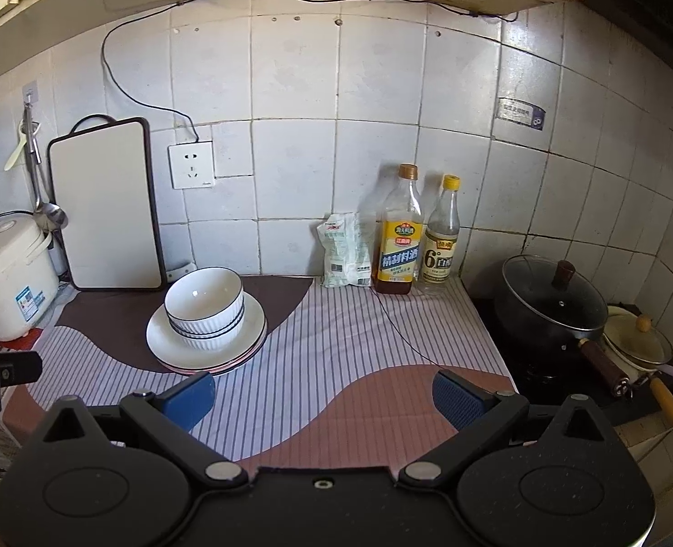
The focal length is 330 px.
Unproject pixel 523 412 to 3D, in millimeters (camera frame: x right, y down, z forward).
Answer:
(52, 37, 77)

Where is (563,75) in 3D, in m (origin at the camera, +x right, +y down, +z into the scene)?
(0.482, -0.425, 0.502)

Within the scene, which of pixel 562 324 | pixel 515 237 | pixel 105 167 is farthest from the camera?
pixel 515 237

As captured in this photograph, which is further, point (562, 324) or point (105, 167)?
point (105, 167)

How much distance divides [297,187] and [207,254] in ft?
0.823

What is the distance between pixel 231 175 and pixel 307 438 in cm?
48.9

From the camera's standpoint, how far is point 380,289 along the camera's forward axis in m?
0.694

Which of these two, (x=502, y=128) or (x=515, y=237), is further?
(x=515, y=237)

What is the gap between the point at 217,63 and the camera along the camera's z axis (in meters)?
0.497

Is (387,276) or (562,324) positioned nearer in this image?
(562,324)

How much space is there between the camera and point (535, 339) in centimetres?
53.3

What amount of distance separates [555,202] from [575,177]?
3.33 inches

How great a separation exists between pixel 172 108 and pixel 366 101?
363 millimetres

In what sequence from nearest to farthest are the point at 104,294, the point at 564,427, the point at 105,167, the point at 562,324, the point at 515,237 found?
the point at 564,427 → the point at 562,324 → the point at 105,167 → the point at 104,294 → the point at 515,237

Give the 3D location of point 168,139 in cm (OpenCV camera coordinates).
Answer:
(-32.2, -26.7, 56.4)

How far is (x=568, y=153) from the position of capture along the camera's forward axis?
59.9cm

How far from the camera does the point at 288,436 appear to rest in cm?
41.6

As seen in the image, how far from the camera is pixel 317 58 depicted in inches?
20.02

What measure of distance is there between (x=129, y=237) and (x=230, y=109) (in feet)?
1.097

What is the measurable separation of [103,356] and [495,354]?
72.0 centimetres

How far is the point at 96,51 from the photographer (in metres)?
0.433

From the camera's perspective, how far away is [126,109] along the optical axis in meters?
0.516

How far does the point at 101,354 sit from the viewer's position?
19.67 inches
